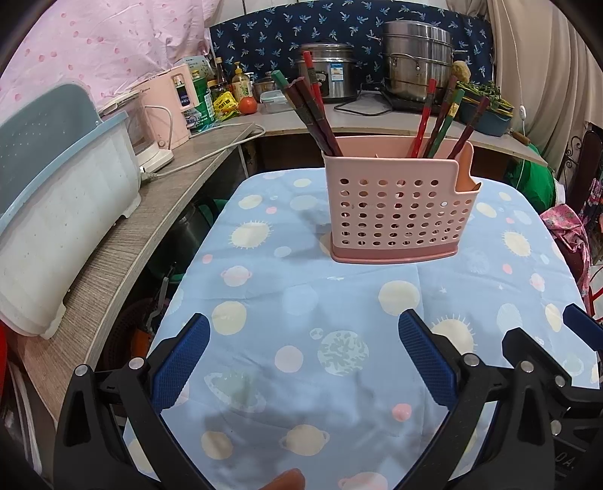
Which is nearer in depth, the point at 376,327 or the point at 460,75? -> point at 376,327
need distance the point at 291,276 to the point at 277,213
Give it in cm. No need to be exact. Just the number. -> 14
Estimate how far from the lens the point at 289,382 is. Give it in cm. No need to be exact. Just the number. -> 20
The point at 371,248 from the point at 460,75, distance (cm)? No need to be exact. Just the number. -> 94
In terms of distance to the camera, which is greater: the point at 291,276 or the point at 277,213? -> point at 277,213
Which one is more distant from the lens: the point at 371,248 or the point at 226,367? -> point at 371,248
